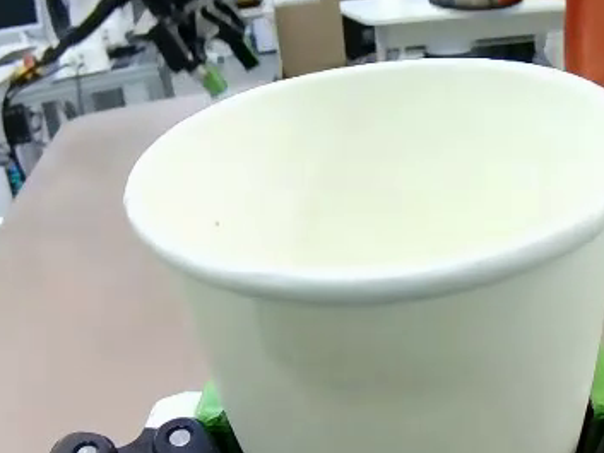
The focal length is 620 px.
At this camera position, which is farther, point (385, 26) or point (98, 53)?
point (98, 53)

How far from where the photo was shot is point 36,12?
280.8 centimetres

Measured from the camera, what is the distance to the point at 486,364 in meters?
0.073

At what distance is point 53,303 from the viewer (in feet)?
1.627

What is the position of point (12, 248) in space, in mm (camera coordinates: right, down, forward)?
(-303, 27, 605)

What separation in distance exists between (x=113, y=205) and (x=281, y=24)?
0.936 feet

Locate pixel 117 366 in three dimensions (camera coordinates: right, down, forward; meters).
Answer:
(-0.128, 0.097, 0.411)

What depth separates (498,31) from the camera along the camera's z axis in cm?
182.0

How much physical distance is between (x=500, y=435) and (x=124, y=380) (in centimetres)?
35.5

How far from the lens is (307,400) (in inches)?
3.12

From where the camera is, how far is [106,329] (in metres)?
0.454

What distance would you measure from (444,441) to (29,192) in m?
0.766

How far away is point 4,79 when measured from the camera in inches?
84.29

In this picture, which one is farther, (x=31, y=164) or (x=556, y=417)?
(x=31, y=164)

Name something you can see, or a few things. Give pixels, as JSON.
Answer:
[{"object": "cup", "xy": [394, 265]}]

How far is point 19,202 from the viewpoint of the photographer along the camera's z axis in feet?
2.374

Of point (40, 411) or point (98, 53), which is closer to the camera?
point (40, 411)

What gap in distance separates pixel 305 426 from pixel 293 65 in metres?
0.696
